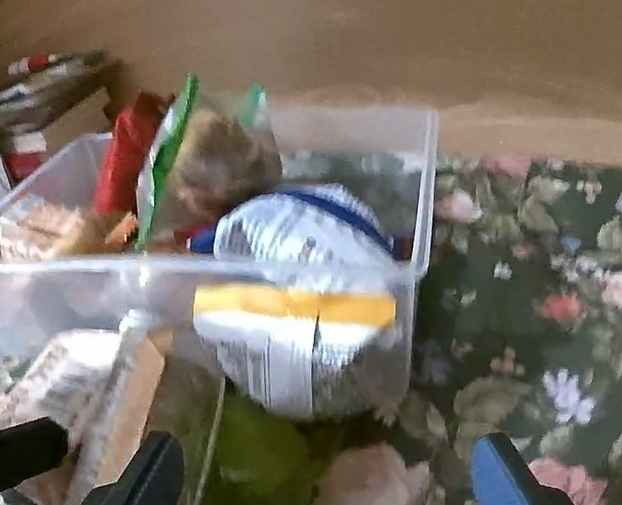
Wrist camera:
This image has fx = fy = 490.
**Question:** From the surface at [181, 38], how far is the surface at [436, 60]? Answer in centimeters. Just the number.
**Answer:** 20.9

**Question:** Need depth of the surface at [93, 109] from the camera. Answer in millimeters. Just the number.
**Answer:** 404

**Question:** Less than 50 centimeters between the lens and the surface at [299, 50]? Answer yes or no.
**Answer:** Yes

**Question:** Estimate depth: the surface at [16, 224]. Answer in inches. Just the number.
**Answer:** 9.3

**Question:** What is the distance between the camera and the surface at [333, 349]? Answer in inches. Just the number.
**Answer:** 5.7

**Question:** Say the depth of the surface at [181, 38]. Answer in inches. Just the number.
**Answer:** 14.9

